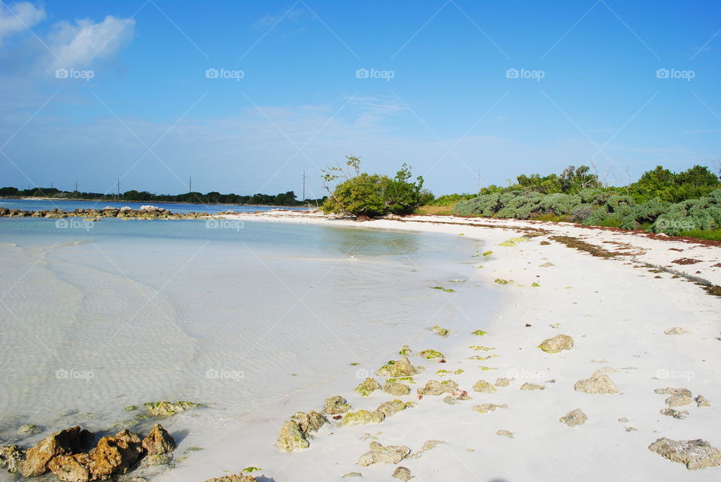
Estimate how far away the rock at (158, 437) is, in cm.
419.1
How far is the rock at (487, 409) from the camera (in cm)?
469.5
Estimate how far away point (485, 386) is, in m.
5.227
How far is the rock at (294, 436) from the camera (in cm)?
418.8
